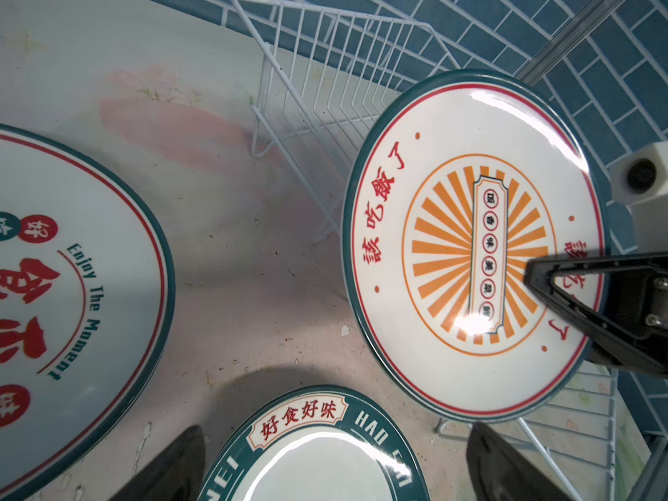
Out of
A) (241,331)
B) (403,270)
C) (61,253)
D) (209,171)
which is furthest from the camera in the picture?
(209,171)

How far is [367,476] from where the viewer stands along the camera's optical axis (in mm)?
223

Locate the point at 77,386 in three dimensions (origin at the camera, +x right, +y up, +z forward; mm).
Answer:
(-141, -69, 148)

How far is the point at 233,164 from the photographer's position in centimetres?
30.8

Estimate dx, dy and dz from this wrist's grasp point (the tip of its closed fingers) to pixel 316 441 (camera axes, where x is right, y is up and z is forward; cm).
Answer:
(-1.3, -8.1, 11.9)

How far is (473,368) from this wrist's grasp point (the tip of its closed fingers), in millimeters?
106

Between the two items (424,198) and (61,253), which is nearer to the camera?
(424,198)

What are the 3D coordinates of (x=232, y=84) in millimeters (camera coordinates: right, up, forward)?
(-125, 188, 361)

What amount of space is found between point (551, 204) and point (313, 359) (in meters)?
0.211

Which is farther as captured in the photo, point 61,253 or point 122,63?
point 122,63

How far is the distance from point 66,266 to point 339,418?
0.210 meters

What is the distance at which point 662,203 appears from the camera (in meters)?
0.177

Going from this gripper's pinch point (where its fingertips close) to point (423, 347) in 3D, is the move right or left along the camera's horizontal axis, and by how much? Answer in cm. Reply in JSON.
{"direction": "right", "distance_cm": 5.0}

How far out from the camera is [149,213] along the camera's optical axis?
19.4 centimetres

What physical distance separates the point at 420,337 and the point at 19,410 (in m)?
0.209

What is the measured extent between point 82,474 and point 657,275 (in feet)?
1.135

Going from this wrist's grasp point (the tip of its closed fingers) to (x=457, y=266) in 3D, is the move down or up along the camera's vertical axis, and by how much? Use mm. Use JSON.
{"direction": "up", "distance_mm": 49}

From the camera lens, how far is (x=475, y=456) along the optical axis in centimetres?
8.8

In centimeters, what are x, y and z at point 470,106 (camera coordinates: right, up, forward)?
(7.7, 7.5, 16.5)

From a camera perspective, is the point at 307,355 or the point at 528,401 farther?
the point at 307,355

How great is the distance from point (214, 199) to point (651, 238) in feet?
1.106

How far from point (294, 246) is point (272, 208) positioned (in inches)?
1.83

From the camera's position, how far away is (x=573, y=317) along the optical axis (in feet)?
0.542

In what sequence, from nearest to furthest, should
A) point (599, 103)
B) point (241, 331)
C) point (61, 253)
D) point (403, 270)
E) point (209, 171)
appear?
point (403, 270) < point (61, 253) < point (241, 331) < point (209, 171) < point (599, 103)

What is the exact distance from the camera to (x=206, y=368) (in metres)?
0.211

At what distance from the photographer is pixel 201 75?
0.343 metres

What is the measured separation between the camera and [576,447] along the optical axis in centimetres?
37.9
